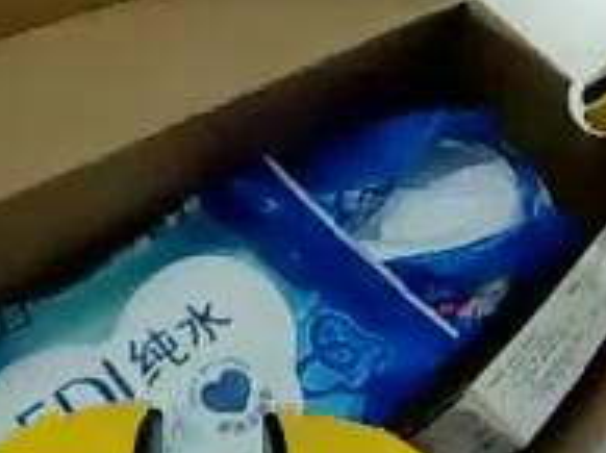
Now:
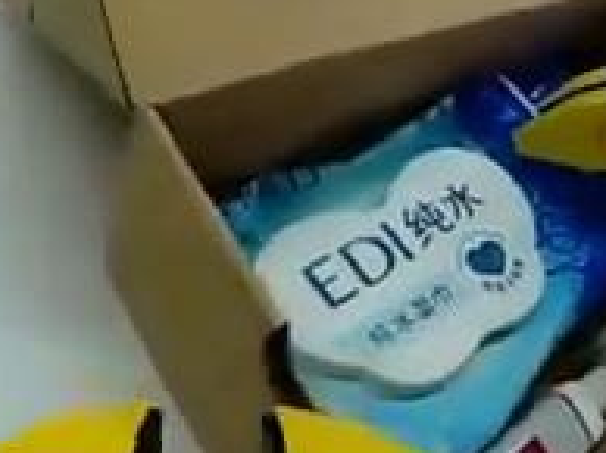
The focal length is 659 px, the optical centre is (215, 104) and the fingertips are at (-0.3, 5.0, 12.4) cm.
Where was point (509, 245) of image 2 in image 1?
[256, 372]
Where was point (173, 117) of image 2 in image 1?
out of view
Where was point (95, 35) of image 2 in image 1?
out of view
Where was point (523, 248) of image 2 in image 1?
[275, 374]
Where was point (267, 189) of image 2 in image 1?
out of view
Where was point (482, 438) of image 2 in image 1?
out of view
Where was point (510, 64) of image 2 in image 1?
[284, 137]
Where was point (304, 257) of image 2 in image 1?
[18, 404]
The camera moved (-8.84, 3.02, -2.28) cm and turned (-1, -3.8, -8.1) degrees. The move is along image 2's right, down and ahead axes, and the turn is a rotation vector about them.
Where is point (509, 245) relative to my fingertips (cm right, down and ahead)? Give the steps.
In image 1: (256, 372)
Lens distortion: too large to triangulate
Depth ~ 21.0 cm
Right of the camera ~ 10.3 cm
Down from the camera ~ 4.9 cm
From the fingertips = (right, down, depth) - fingertips = (10.3, 4.9, 21.0) - (-0.3, 5.0, 12.4) = (10.6, -0.1, 8.6) cm
Is that point where the fingertips would close? no
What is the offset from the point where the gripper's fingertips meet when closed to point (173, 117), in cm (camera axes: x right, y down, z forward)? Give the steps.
In image 1: out of view, so can't triangulate
Depth ~ 17.1 cm
Right of the camera = (x - centre x) * depth / focal length = (173 - 215) * 17.1 / 659 = -1.1 cm
Down from the camera = (y - centre y) * depth / focal length = (117 - 104) * 17.1 / 659 = 0.3 cm
From the fingertips = (right, down, depth) - fingertips = (-1.1, 0.3, 17.1) - (-0.3, 5.0, 12.4) = (-0.8, -4.7, 4.7) cm
Is that point where the fingertips would close? no
